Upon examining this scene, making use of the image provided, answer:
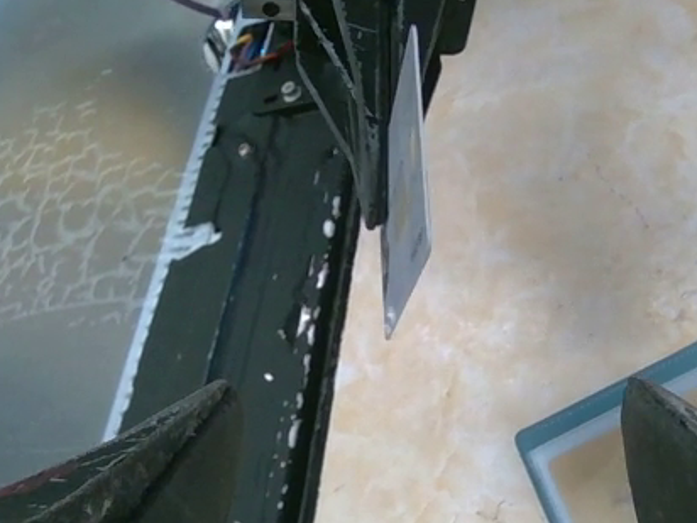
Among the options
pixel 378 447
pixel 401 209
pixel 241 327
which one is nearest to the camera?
pixel 401 209

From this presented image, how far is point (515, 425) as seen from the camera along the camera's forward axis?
0.323 m

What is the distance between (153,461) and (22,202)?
0.548 m

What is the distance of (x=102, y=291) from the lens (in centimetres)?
50.1

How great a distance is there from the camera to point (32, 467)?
0.446 meters

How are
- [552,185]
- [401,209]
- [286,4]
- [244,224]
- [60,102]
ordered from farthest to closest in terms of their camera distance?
1. [60,102]
2. [244,224]
3. [552,185]
4. [286,4]
5. [401,209]

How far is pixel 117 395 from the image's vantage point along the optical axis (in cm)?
44.5

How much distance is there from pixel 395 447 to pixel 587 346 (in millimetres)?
103

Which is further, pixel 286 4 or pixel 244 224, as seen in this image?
pixel 244 224

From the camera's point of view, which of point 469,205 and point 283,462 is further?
point 469,205

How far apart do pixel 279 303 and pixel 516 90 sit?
18.6cm

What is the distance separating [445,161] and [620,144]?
10.1 cm

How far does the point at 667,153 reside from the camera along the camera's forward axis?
1.166ft

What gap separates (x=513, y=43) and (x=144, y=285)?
0.276 metres

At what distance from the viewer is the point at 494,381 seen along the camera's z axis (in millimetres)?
339

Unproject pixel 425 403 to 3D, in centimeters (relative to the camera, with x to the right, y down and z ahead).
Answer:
(3.8, 6.9, 35.1)

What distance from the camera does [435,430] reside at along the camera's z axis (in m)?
0.341

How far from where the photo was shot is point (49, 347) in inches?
19.52

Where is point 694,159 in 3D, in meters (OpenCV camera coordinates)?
(0.172, -0.051, 0.346)

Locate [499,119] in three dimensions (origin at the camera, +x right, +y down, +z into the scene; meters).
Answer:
(0.089, -0.083, 0.422)

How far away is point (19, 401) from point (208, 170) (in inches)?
7.44

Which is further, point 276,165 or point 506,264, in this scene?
point 276,165

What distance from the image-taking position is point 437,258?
0.393 m
